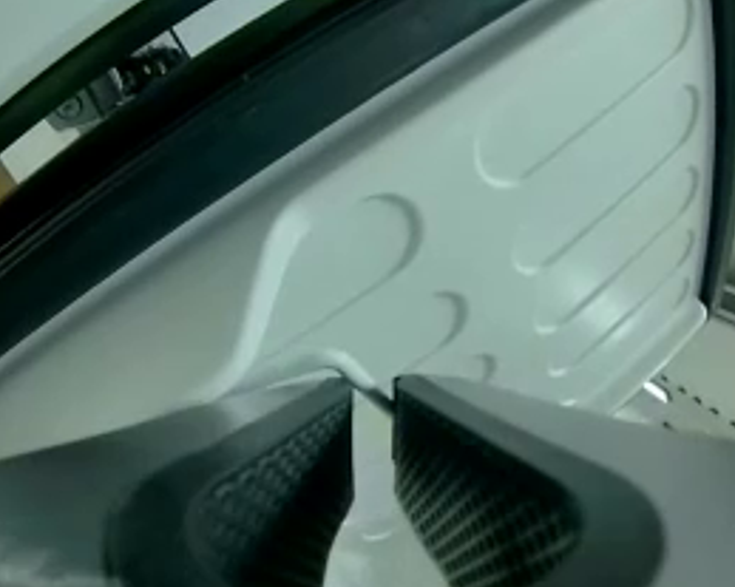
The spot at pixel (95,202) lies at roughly 10 centimeters from the camera.
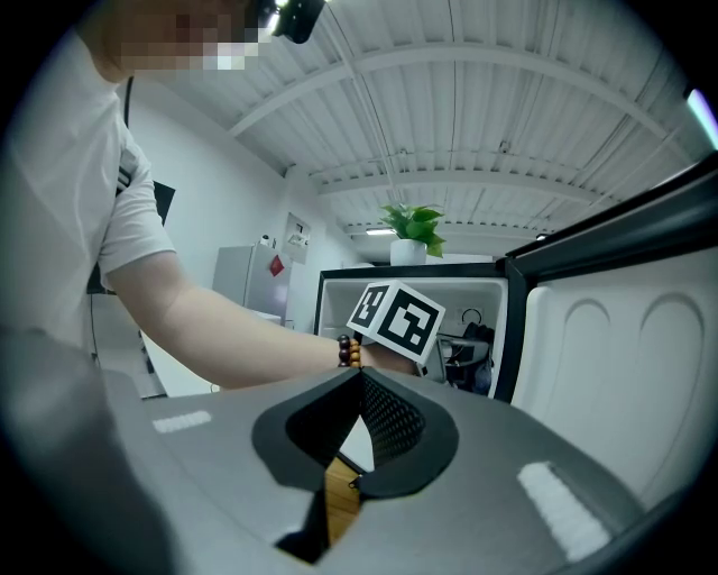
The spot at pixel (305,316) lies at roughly 247 centimeters from the camera.
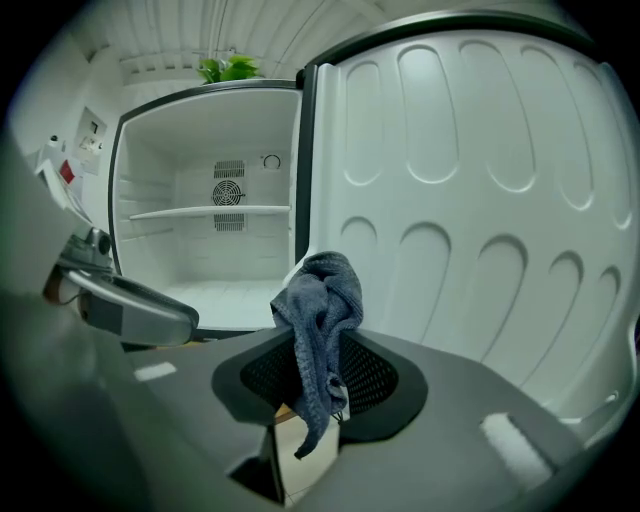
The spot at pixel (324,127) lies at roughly 13 centimeters from the camera.
